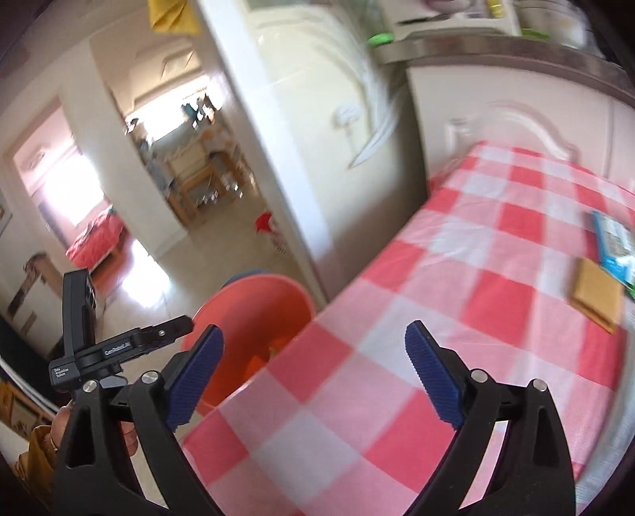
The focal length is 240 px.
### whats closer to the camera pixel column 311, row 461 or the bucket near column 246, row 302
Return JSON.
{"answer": "pixel column 311, row 461"}

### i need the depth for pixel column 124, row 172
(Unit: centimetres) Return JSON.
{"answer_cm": 148.8}

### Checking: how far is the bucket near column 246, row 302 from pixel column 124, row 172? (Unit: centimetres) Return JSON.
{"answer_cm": 200.9}

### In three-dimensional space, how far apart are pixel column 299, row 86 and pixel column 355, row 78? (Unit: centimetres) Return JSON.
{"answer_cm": 14.2}

